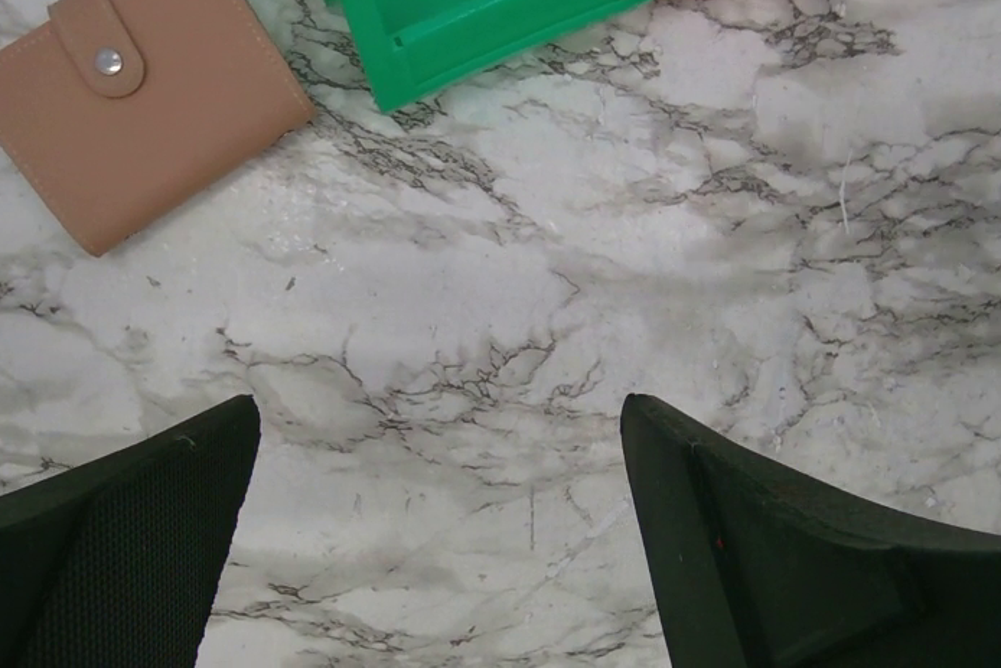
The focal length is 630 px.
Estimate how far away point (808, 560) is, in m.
0.070
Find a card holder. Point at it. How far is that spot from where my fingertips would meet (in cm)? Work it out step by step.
Where the fingertips would meet: pixel (439, 407), depth ≈ 14.9 cm
Card holder: pixel (130, 101), depth ≈ 22.9 cm
Forward = object depth - fingertip depth = 22.9 - 14.9 = 8.0 cm
Right of the fingertips ≈ -11.8 cm
Down from the fingertips ≈ -10.3 cm
Total distance = sqrt(forward^2 + right^2 + down^2) = sqrt(8.0^2 + (-11.8)^2 + (-10.3)^2) = 17.6 cm
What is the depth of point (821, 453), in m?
0.319
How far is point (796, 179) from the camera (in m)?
0.296
